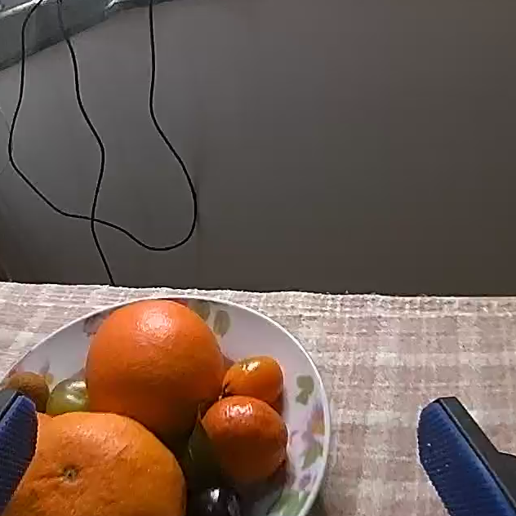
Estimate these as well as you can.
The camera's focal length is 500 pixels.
I'm curious how wide the small orange fruit @ (245, 431) is. (in metres) Leave out the unit.
=> 0.030
Compute the depth of the small orange fruit @ (245, 431) in camera coordinates. (in metres) Leave out the unit.
=> 0.185
